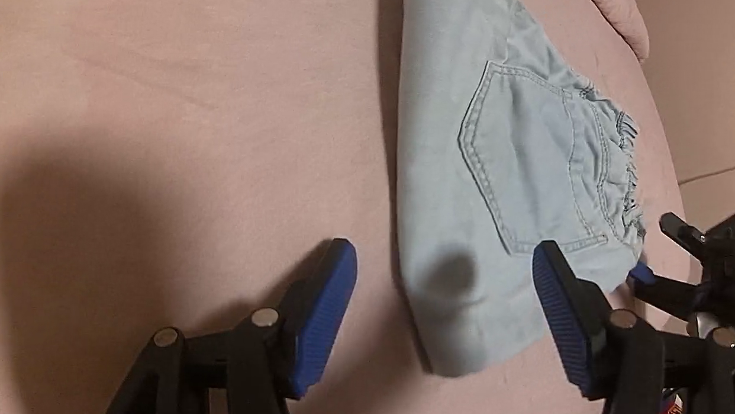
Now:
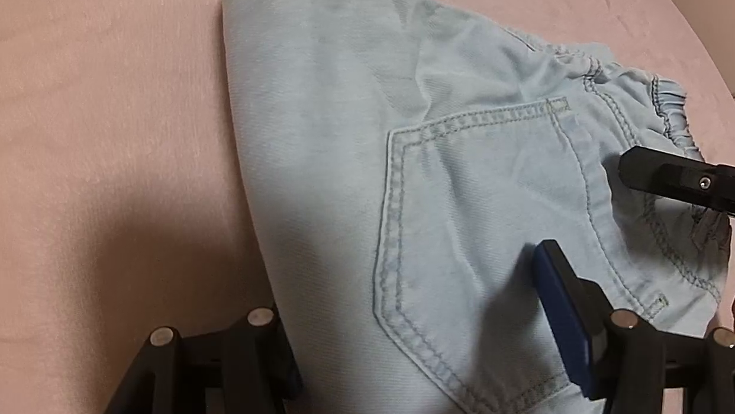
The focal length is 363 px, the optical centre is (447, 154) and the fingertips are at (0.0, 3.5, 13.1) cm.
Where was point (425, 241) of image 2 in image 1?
[493, 120]
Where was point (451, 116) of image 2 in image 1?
[517, 68]
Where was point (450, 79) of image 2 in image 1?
[519, 50]
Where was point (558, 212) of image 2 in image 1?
[557, 152]
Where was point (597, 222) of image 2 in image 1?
[572, 172]
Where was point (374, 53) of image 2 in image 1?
[492, 17]
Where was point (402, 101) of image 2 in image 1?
[498, 48]
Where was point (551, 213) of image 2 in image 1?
[554, 150]
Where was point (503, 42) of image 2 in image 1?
[548, 44]
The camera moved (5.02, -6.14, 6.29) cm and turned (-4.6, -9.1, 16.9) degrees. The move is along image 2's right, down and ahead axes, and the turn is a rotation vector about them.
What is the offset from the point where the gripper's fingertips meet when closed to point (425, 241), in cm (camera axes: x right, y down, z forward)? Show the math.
Same point in image 1: (493, 120)
Lens distortion: small
With the camera's turn undone = (493, 120) rotated by (4.6, 9.1, -16.9) degrees = (536, 68)
Parallax in y = 68 - 241 = -173 px
Pixels from centre = 68 - 154 = -86 px
Depth = (focal length · move down - pixels from centre · move ahead) / parallax = (363 · (-6.14) - (-86) · 6.29) / (-173) = (-2228.82 - (-540.94)) / (-173) = -1687.88 / (-173) = 9.8 cm
Right of the camera = (x - centre x) · depth / focal length = (425 - 447) · 9.8 / 363 = -0.6 cm
Down from the camera = (y - centre y) · depth / focal length = (241 - 154) · 9.8 / 363 = 2.3 cm
From the fingertips = (right, down, depth) - fingertips = (-0.6, 2.3, 9.8) - (0.0, 3.5, 13.1) = (-0.6, -1.2, -3.3) cm
Between the fingers? no
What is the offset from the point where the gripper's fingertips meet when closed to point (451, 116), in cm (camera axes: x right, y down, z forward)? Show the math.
Same point in image 1: (517, 68)
Lens distortion: small
With the camera's turn undone = (517, 68) rotated by (4.6, 9.1, -16.9) degrees = (546, 6)
Parallax in y = 6 - 116 = -110 px
Pixels from centre = 6 - 154 = -148 px
Depth = (focal length · move down - pixels from centre · move ahead) / parallax = (363 · (-6.14) - (-148) · 6.29) / (-110) = (-2228.82 - (-930.92)) / (-110) = -1297.9 / (-110) = 11.8 cm
Right of the camera = (x - centre x) · depth / focal length = (451 - 447) · 11.8 / 363 = 0.1 cm
Down from the camera = (y - centre y) · depth / focal length = (116 - 154) · 11.8 / 363 = -1.2 cm
From the fingertips = (right, down, depth) - fingertips = (0.1, -1.2, 11.8) - (0.0, 3.5, 13.1) = (0.1, -4.7, -1.3) cm
Between the fingers? no
